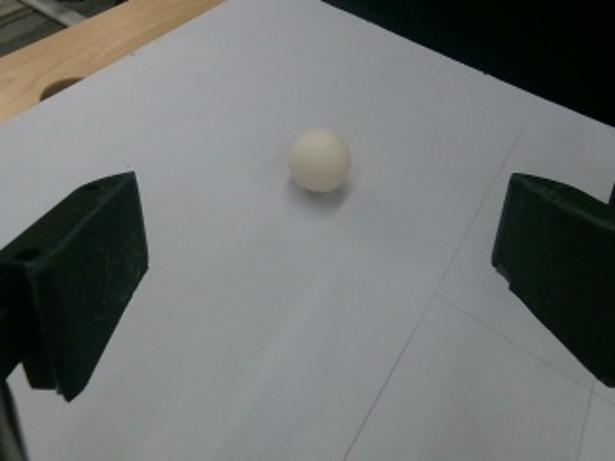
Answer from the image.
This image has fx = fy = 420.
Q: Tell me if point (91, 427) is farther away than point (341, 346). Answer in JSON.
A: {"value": false}
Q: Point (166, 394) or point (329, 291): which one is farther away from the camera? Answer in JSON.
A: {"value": "point (329, 291)"}
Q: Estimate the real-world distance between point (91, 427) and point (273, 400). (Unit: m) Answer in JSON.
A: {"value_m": 0.081}
